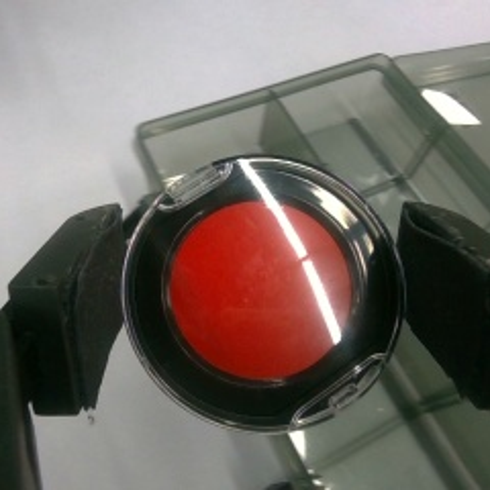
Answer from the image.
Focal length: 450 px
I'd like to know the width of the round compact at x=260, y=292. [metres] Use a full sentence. The round compact at x=260, y=292 has a width of 0.054 metres.
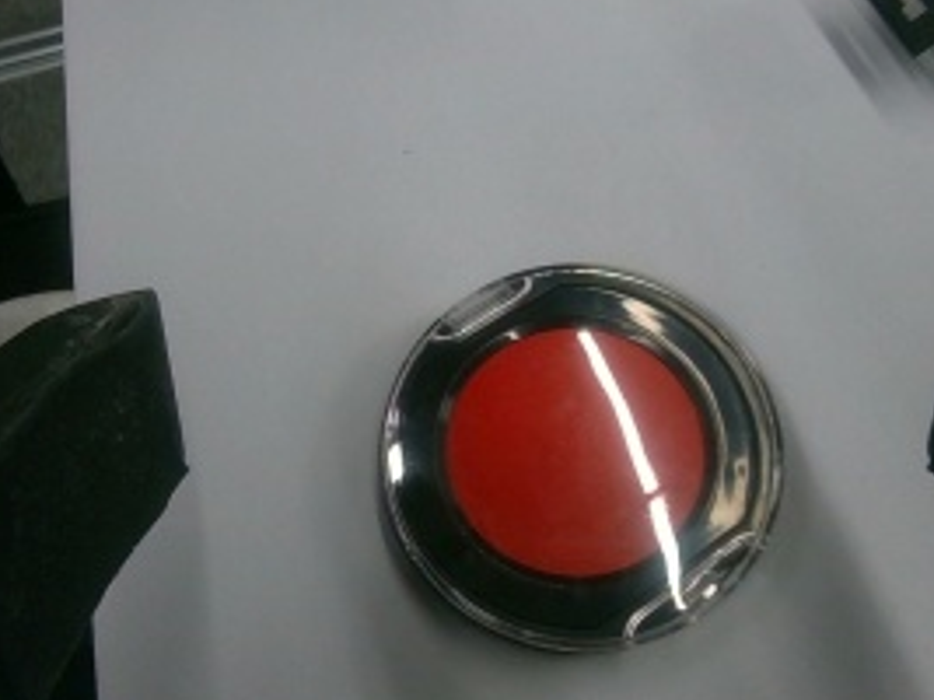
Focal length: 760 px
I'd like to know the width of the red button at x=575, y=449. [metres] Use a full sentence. The red button at x=575, y=449 has a width of 0.040 metres.
